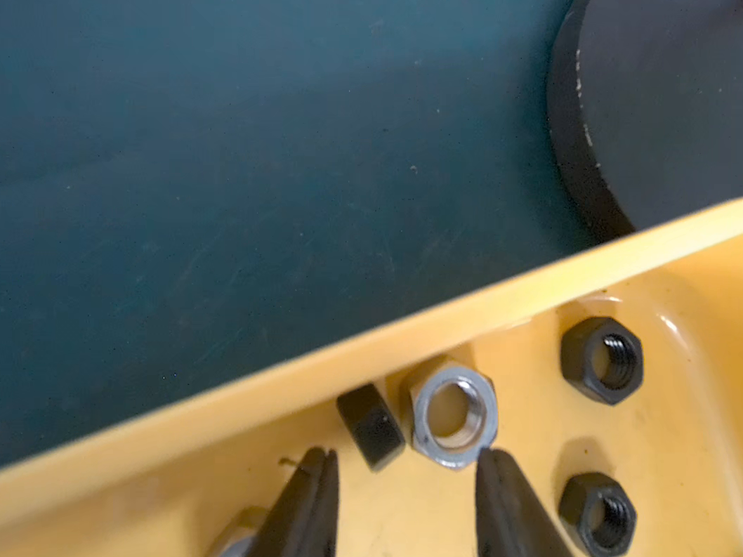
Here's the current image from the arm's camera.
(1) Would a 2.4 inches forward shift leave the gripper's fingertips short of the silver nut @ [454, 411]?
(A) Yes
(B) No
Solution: (B)
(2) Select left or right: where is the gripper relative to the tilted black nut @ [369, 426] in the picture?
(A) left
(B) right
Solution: (B)
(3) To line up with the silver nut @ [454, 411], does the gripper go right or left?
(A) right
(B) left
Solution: (A)
